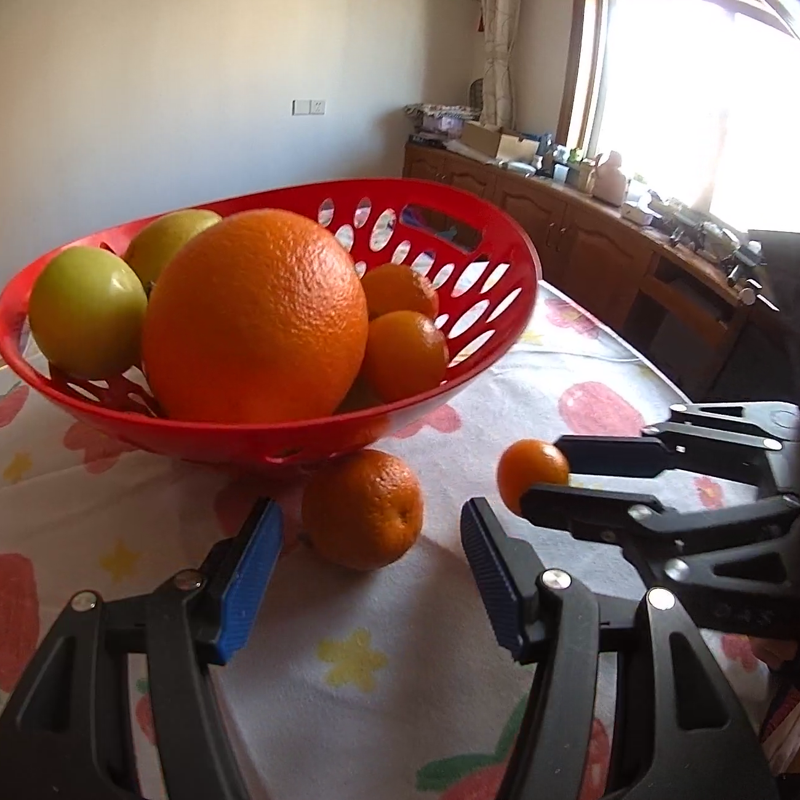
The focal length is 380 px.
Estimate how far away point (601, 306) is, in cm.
113.8
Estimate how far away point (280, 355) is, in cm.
9.4
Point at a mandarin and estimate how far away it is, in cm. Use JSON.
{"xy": [362, 508], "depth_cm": 12.2}
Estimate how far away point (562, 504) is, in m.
0.119
